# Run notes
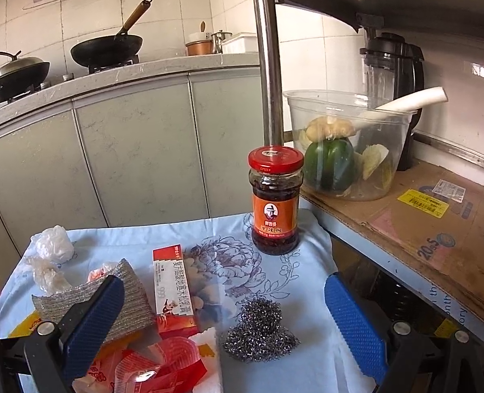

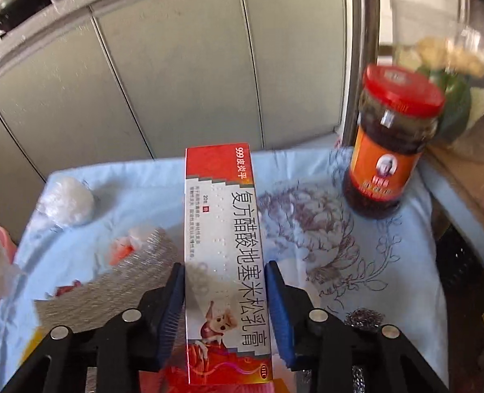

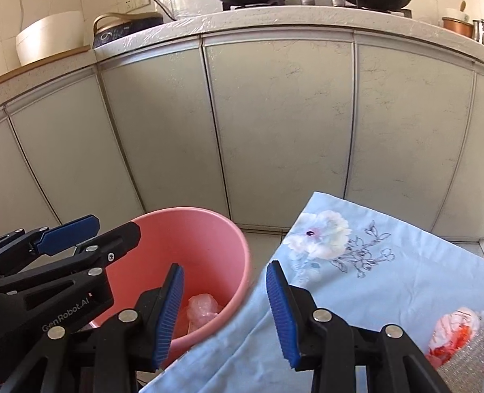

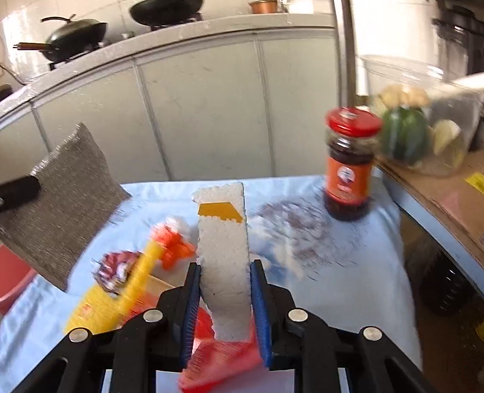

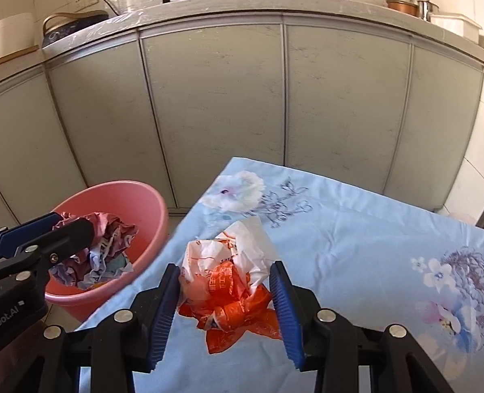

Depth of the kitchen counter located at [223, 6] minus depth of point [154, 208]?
approximately 156 millimeters

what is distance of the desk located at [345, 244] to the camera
approximately 262 millimeters

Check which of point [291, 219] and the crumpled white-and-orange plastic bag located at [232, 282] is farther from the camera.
point [291, 219]

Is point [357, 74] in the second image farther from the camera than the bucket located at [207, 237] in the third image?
no

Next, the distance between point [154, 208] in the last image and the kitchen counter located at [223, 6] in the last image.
approximately 532 millimeters

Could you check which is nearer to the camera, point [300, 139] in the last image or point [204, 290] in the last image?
point [204, 290] in the last image

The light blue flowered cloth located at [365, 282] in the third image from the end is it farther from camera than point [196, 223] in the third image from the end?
no

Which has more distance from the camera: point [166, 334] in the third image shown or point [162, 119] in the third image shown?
point [162, 119] in the third image shown

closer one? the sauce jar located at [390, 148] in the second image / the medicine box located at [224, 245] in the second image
the medicine box

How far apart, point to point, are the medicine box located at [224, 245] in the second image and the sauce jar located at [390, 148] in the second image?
approximately 138 millimeters

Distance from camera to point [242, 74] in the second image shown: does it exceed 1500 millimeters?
no

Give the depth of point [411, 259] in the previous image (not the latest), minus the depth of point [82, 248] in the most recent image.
417 millimeters

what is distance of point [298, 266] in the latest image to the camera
approximately 246 millimeters

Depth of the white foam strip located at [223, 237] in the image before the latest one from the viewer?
approximately 135 millimeters

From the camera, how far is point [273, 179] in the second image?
approximately 264 millimeters

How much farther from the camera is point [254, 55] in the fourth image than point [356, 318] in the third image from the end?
526 millimeters

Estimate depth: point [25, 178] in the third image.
approximately 455 millimeters

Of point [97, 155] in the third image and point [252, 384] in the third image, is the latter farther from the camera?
no

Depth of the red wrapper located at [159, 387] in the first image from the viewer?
approximately 147 millimeters

